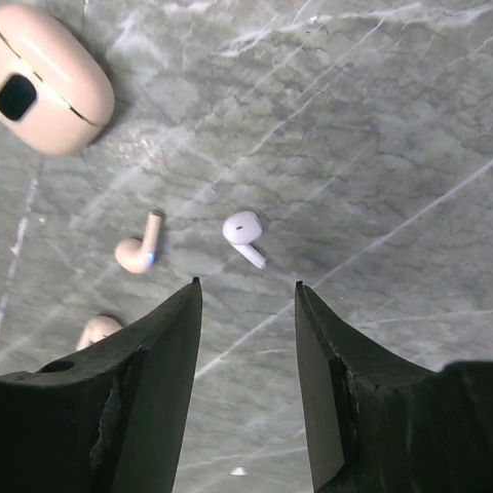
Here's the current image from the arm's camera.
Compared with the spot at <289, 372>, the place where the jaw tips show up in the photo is higher.
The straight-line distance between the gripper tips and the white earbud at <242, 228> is 0.054 metres.
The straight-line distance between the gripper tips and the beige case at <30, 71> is 0.114 metres.
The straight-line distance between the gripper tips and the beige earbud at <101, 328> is 0.104 metres.
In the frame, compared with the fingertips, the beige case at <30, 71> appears higher.
